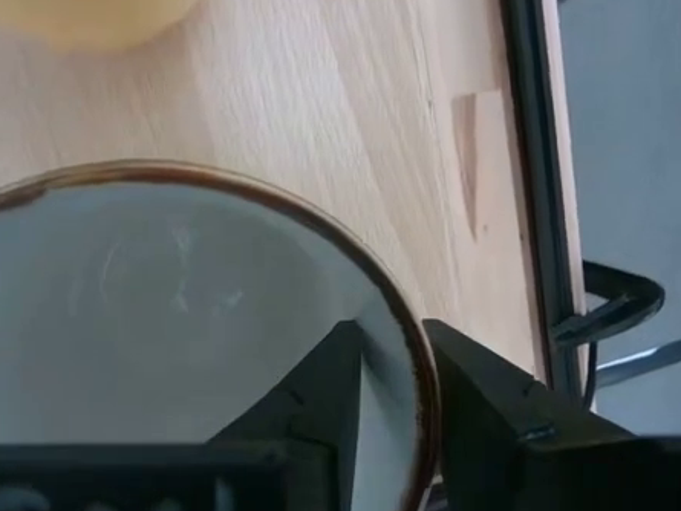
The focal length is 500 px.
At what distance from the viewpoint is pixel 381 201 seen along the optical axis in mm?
203

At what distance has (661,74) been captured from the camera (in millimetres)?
1336

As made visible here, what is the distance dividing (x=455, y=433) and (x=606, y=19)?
1.515 metres

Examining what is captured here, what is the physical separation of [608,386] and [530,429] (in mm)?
1639

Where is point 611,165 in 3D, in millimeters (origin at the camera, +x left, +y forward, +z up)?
(-740, 1348, 245)

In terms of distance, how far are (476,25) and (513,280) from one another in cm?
19.1

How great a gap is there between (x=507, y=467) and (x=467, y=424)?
1.3cm

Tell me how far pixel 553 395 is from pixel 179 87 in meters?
0.161

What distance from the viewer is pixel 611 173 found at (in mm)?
1351

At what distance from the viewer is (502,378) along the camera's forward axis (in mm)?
75

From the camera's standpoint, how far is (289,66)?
18.6cm

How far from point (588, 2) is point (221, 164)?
1.409 m

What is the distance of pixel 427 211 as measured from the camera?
20.8cm

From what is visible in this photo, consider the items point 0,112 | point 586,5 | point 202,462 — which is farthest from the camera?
point 586,5

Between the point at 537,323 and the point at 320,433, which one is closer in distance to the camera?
the point at 320,433

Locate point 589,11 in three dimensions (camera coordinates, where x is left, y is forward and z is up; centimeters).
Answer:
(-64.1, 126.1, 62.7)

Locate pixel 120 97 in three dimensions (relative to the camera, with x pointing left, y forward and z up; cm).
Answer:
(7.8, 17.4, 5.6)

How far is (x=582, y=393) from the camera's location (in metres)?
0.400

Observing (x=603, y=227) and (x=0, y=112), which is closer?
(x=0, y=112)

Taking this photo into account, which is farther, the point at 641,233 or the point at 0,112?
the point at 641,233

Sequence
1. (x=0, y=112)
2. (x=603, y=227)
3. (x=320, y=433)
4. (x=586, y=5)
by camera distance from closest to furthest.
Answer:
1. (x=320, y=433)
2. (x=0, y=112)
3. (x=586, y=5)
4. (x=603, y=227)

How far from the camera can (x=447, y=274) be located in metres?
0.216

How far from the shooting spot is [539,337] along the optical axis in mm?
394
